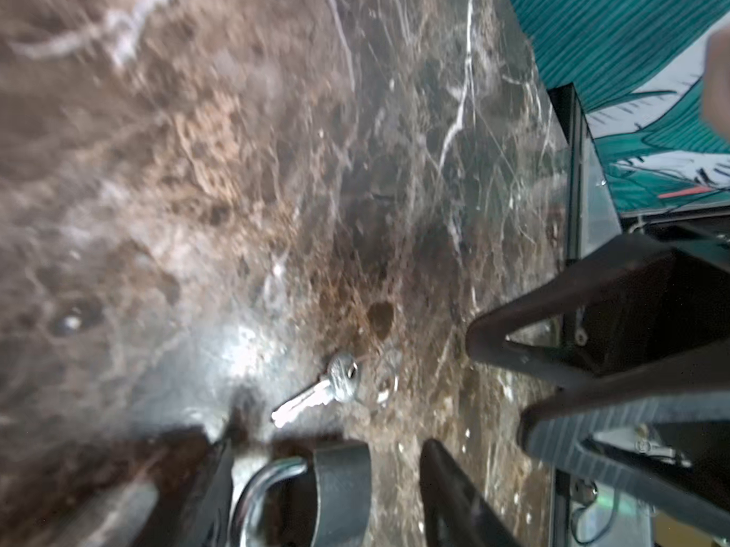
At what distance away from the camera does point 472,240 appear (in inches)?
8.87

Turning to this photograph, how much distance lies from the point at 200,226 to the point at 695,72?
0.538 metres

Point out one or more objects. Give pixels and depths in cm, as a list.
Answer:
- small silver padlock [332, 499]: 11.2 cm

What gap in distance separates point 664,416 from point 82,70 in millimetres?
165

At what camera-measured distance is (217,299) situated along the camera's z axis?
98 mm

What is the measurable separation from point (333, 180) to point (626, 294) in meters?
0.118

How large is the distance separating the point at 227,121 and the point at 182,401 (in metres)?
0.075

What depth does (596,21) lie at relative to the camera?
1.267 ft

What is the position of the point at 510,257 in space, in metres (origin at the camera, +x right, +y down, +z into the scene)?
(0.101, -0.011, 0.271)

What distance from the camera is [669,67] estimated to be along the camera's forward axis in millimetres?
414

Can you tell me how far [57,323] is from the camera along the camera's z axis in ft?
0.229

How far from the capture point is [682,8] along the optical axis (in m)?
0.364

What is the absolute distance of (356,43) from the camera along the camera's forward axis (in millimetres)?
150

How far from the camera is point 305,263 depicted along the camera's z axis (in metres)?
0.123

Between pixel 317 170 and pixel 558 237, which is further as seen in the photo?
pixel 558 237

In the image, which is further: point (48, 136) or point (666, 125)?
point (666, 125)

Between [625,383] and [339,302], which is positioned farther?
[339,302]

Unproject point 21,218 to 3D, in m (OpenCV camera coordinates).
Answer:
(-0.070, -0.010, 0.065)
